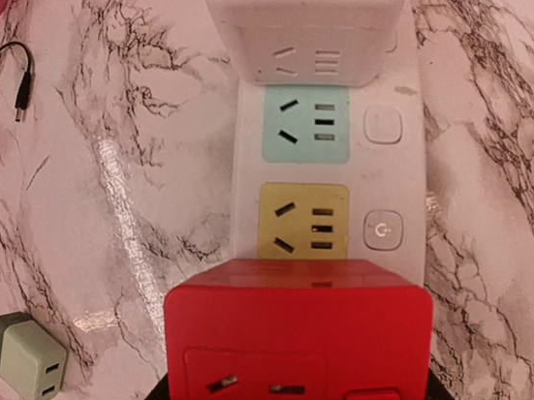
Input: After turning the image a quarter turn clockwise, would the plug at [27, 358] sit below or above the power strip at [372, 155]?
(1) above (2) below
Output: (1) above
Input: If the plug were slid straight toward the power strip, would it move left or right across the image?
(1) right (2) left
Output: (1) right
